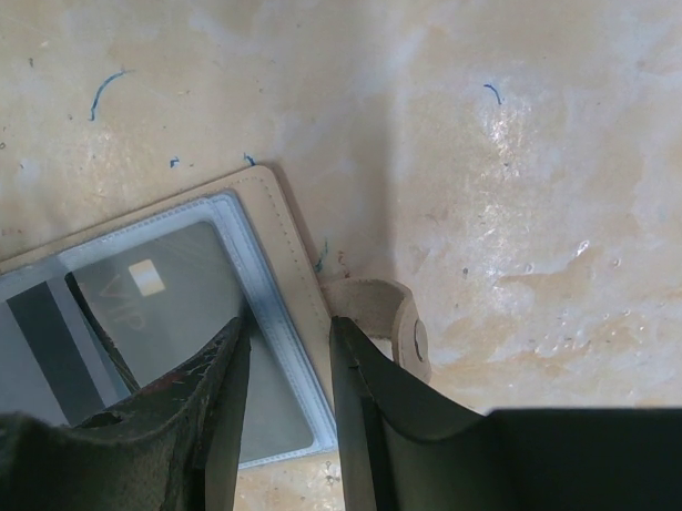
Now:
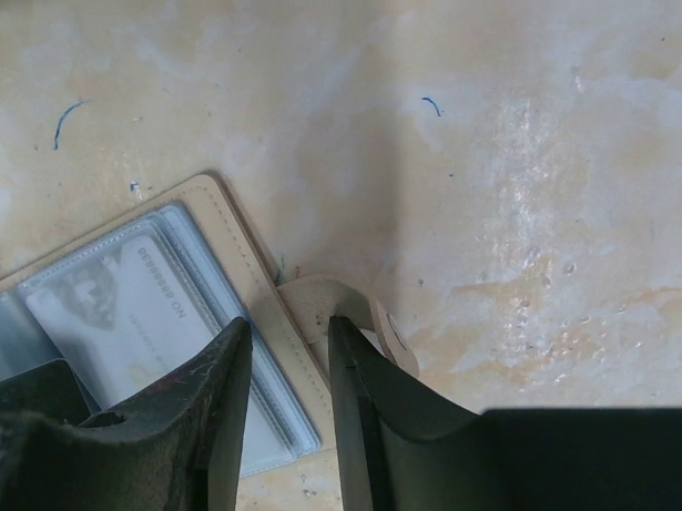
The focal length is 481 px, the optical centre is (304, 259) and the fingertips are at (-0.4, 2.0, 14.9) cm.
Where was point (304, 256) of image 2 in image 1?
[349, 241]
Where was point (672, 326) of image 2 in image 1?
out of view
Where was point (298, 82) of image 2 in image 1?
[358, 61]
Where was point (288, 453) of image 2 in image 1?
[312, 441]
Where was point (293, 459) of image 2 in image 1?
[316, 447]
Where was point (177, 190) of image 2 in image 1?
[232, 178]
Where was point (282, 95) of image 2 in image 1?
[340, 74]
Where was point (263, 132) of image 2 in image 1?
[316, 112]
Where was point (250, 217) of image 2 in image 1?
[296, 200]
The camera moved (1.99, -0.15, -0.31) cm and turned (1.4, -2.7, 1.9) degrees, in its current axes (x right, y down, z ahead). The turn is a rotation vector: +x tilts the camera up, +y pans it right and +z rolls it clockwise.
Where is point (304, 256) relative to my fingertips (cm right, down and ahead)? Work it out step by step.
In image 1: (349, 241)
Lens distortion: small
Corrected for the turn = (349, 241) rotated by (-1.4, 2.7, -1.9) degrees = (372, 251)
Shift in x = 372 - 304 = 68 px
Pixels from centre = 372 - 304 = 68 px
Depth = (focal length * move right - pixels from centre * move ahead) / shift = (481 * 1.99 - 68 * (-0.31)) / 68 = (957.19 - (-21.08)) / 68 = 978.27 / 68 = 14.4 cm
Right of the camera = (x - centre x) * depth / focal length = (304 - 304) * 14.4 / 481 = 0.0 cm
Down from the camera = (y - centre y) * depth / focal length = (256 - 259) * 14.4 / 481 = -0.1 cm
From the fingertips = (right, down, depth) - fingertips = (0.0, -0.1, 14.4) - (-0.4, 2.0, 14.9) = (0.4, -2.1, -0.5) cm
Between the fingers? maybe
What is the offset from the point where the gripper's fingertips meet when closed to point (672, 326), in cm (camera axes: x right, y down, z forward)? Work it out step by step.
In image 1: out of view, so can't triangulate
Estimated depth ≈ 13.4 cm
Right of the camera ≈ 10.4 cm
Down from the camera ≈ 1.9 cm
From the fingertips = (right, down, depth) - fingertips = (10.4, 1.9, 13.4) - (-0.4, 2.0, 14.9) = (10.8, -0.1, -1.5) cm
Between the fingers? no
